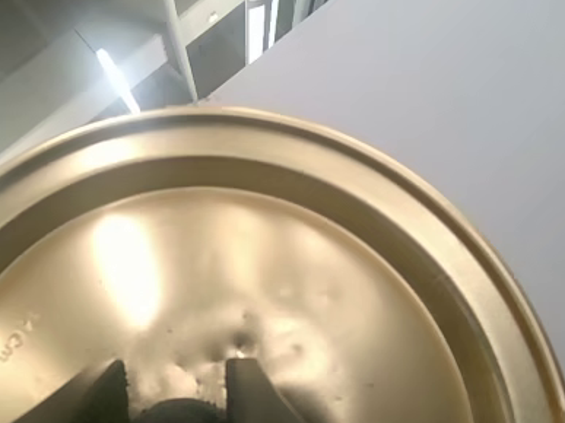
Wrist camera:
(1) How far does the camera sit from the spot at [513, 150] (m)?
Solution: Estimated at 0.458 m.
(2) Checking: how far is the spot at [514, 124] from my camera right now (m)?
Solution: Maybe 0.460 m.
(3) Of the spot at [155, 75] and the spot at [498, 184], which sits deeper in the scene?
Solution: The spot at [155, 75] is more distant.
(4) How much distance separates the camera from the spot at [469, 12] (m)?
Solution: Somewhere near 0.458 m.
